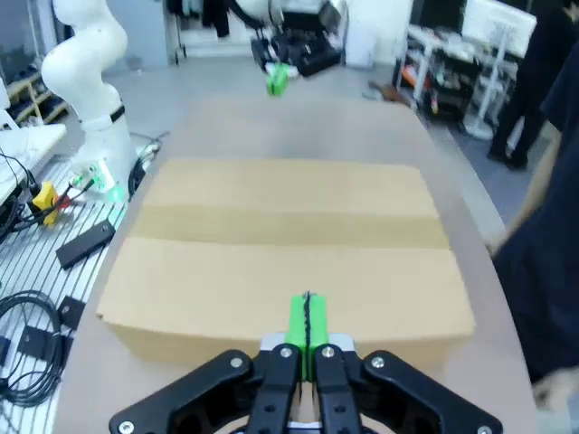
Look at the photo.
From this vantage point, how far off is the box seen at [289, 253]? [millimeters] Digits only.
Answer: 314
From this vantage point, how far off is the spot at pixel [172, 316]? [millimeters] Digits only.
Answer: 260
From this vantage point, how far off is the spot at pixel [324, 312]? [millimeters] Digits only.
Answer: 144
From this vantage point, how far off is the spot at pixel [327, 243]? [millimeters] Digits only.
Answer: 326
